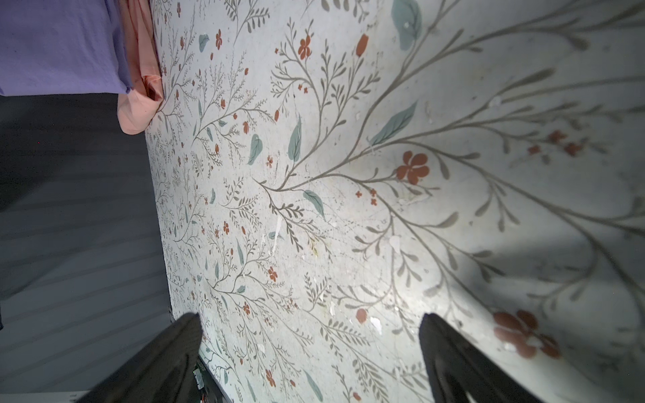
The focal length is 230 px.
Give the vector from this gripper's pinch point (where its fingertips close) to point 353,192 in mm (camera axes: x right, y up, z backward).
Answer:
(27, 53, -45)

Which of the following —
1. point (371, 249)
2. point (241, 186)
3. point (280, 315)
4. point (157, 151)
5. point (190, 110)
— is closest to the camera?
point (371, 249)

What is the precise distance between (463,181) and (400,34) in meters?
0.071

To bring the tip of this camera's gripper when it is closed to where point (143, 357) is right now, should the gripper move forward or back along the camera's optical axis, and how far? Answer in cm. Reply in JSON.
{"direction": "back", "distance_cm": 2.5}

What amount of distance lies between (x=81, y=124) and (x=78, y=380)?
60.2 cm

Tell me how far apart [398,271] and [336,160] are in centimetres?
7.1

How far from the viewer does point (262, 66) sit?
0.625 ft

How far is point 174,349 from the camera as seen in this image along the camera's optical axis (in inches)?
3.06

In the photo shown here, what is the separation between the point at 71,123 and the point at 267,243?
68.3cm

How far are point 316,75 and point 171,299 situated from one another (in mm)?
699

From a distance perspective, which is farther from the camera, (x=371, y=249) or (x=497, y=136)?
(x=371, y=249)

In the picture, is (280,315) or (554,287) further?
(280,315)

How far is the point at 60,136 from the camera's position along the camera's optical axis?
0.547 m

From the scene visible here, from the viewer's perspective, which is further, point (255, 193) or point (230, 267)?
point (230, 267)

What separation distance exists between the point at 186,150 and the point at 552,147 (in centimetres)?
40.9

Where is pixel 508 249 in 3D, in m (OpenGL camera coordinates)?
(0.078, -0.020, -0.089)

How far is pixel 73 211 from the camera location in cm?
56.0

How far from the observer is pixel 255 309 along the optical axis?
0.258 metres

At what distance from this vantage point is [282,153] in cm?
18.6

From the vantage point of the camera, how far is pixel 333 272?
16.1 centimetres

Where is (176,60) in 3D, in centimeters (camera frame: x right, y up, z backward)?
(-20.8, 19.6, -34.8)

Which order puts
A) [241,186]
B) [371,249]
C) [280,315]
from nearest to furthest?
[371,249] → [280,315] → [241,186]

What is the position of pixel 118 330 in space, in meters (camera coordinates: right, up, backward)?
(-0.526, -0.342, -0.615)

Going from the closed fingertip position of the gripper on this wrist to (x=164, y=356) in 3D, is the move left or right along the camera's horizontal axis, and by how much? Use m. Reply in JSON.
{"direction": "left", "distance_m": 0.046}

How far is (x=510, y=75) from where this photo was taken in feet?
0.270

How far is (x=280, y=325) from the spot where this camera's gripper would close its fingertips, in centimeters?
14.8

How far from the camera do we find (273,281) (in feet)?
0.727
